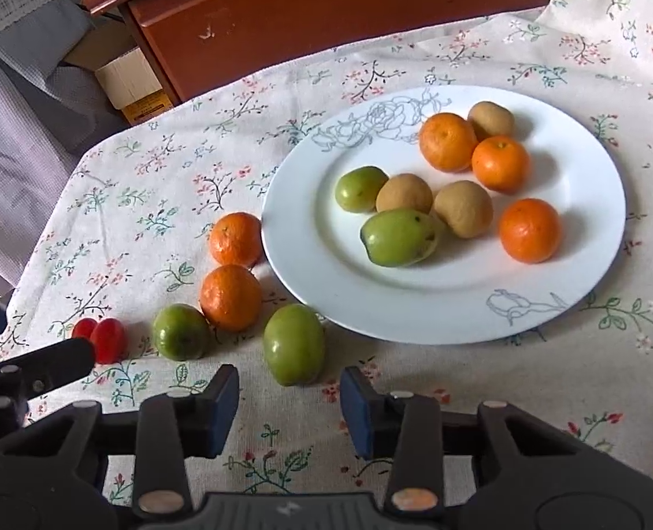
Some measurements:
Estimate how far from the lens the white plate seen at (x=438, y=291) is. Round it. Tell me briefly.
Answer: 19 cm from the camera.
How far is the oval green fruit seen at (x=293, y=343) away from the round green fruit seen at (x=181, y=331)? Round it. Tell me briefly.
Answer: About 6 cm, straight-line.
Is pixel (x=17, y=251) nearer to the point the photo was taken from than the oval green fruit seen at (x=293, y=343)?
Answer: no
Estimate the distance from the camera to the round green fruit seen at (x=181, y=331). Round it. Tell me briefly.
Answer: Close to 20 cm.
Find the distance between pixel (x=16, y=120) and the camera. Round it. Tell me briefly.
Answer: Depth: 44 cm.
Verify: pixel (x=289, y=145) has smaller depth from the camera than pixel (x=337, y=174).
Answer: no
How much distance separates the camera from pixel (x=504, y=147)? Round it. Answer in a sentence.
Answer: It's roughly 21 cm from the lens.
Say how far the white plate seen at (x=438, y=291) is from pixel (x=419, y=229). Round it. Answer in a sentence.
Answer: It comes to 3 cm.
